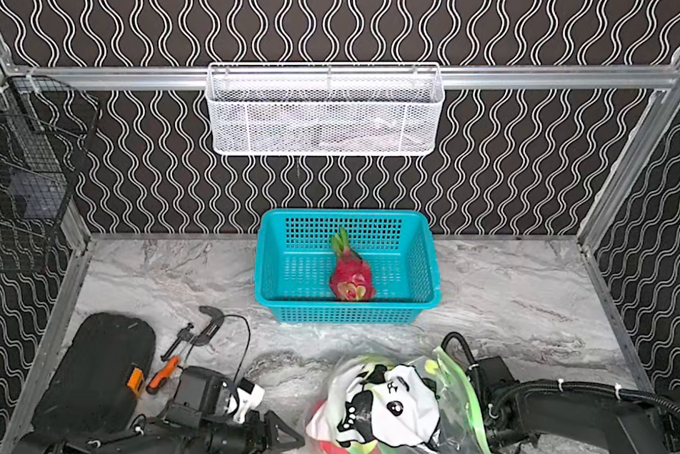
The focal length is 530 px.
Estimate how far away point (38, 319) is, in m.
1.10
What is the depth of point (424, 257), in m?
1.06
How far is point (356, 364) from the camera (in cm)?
88.3
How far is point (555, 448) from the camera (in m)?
0.92
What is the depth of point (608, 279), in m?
1.20
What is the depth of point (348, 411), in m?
0.80
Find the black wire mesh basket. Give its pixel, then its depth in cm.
(15, 160), 102.5 cm
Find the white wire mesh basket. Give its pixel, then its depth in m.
(321, 111), 1.053 m
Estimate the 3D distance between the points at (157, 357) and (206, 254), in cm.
27.9
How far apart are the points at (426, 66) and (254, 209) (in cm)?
47.7
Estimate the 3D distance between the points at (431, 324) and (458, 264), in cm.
19.1
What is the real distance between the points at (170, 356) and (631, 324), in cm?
94.5
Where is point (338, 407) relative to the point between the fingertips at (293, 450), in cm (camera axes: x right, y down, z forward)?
7.0, -7.6, -2.4
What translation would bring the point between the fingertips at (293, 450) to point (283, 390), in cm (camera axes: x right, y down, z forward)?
-2.3, -7.7, 12.2
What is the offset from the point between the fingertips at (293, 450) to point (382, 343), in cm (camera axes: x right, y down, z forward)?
17.1, -15.7, 18.9
